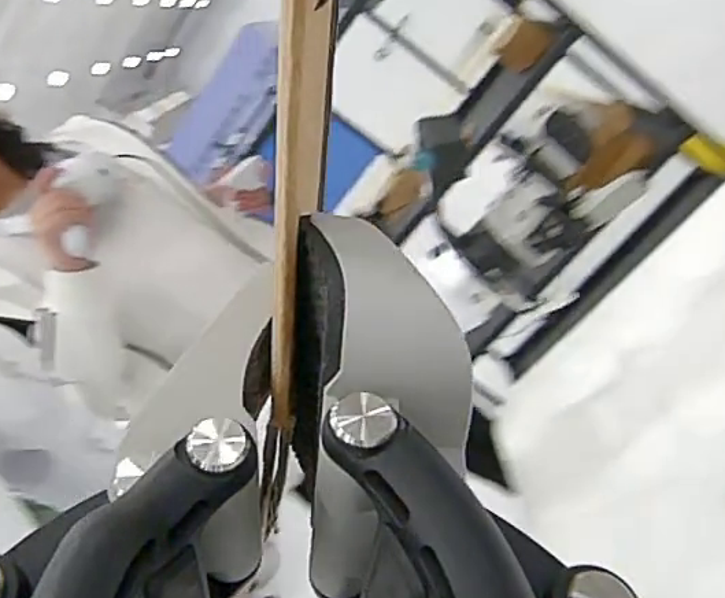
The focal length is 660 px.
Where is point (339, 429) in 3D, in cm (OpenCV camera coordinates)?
(-0.4, 1.7, 8.6)

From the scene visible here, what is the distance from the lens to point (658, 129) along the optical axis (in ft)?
5.033

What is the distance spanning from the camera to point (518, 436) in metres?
0.746

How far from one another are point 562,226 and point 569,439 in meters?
0.244

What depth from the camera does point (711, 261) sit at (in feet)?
2.100

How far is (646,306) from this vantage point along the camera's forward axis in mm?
689

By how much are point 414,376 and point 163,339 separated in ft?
2.680

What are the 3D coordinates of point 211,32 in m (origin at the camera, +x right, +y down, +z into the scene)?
(-1.461, -2.455, 5.804)

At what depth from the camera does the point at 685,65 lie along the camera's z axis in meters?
2.376

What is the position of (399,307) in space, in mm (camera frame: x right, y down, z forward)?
(4, 1, 105)

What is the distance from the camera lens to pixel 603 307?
748 mm

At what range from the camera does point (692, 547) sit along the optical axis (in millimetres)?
492

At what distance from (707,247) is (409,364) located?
0.647m

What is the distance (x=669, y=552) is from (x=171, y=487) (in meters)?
0.518

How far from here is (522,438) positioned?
73.5cm

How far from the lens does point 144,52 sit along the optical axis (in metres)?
5.851
